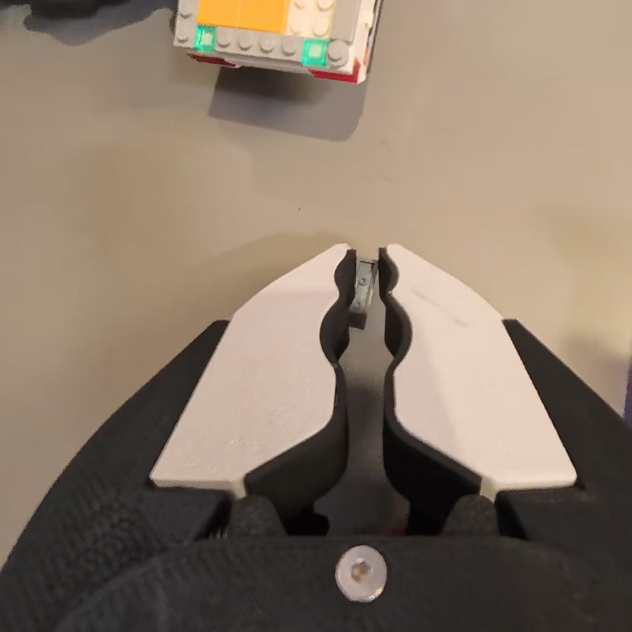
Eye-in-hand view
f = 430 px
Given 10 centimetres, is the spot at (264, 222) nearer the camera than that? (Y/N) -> N
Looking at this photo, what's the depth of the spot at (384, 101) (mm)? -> 183 millimetres
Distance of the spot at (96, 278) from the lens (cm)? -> 19.3 centimetres
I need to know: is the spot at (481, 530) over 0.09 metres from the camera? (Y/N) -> N
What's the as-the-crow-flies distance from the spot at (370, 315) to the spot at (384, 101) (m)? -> 0.099 metres
